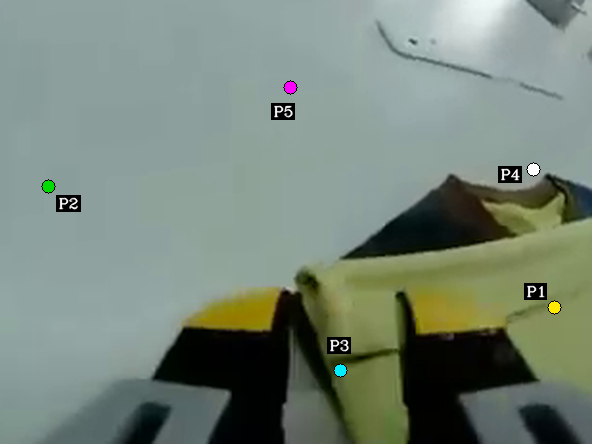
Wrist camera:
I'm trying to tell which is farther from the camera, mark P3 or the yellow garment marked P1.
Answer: the yellow garment marked P1
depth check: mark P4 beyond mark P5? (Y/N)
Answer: Y
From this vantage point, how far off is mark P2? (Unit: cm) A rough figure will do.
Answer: 15 cm
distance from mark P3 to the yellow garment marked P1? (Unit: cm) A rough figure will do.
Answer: 13 cm
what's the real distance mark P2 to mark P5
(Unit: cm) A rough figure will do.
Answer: 16 cm
